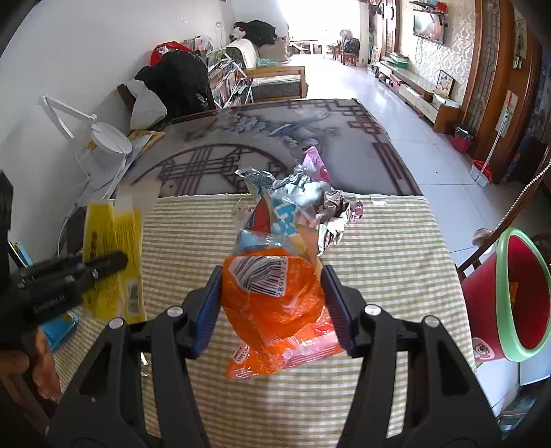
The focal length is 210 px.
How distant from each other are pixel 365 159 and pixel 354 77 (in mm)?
3697

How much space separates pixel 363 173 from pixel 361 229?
0.427 ft

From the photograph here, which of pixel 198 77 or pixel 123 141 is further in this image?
pixel 198 77

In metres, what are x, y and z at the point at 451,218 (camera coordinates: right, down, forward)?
(1.239, 0.016, 1.094)

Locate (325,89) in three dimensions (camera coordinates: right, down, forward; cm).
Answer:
(74.0, -181.0, 257.4)

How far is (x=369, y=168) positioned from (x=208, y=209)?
1.023 feet

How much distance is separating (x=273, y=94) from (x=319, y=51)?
152.04 inches

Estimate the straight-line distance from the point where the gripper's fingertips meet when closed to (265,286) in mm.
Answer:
29

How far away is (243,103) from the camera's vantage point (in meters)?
1.41

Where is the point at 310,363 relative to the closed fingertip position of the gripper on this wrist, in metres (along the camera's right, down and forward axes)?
(0.041, 0.131, 0.067)

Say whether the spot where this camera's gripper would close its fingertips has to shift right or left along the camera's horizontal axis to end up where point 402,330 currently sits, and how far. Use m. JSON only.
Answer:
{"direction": "right", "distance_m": 0.050}

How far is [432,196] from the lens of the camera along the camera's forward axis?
1.23 metres

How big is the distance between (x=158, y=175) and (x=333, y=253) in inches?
16.54

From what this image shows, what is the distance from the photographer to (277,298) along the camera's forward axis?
10.1cm

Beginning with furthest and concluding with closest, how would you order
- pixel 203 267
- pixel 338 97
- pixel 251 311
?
pixel 338 97 → pixel 203 267 → pixel 251 311

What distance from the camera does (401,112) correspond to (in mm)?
2069

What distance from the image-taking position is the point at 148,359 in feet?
0.64

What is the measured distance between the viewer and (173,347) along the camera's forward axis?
2.14 inches

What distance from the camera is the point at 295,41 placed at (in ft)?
12.62

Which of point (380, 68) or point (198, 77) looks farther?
point (380, 68)

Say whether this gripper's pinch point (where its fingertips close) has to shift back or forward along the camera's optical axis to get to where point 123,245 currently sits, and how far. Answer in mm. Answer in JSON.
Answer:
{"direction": "forward", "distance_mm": 27}

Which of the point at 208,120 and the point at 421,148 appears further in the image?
the point at 421,148

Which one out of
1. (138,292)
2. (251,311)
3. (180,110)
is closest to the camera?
(251,311)

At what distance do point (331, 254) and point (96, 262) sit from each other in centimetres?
27.0

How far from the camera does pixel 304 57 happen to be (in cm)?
410.1

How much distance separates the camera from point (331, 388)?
173 millimetres

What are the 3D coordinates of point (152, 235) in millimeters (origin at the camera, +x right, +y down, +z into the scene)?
(-219, 34, 335)
